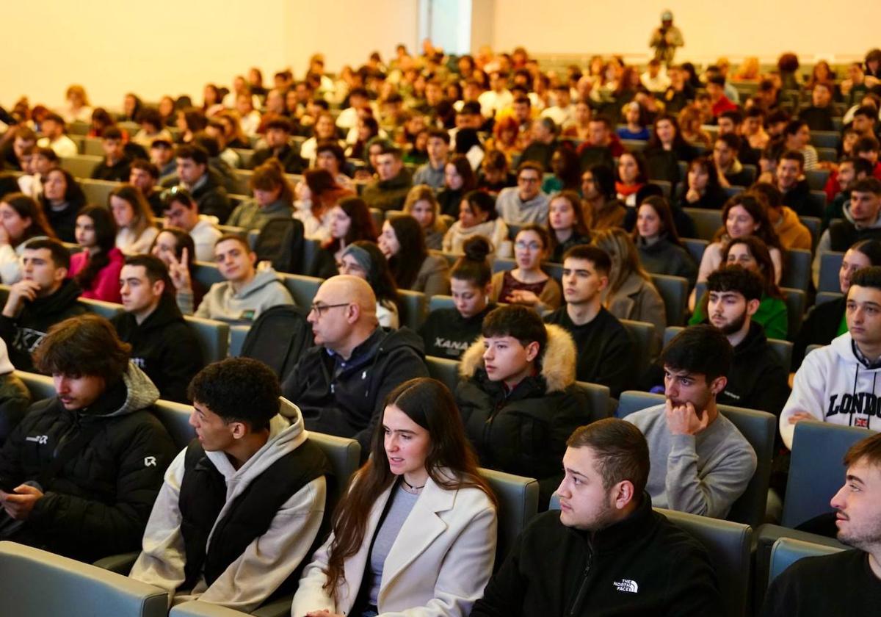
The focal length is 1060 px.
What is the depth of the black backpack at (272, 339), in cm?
407.0
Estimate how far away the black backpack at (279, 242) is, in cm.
560.9
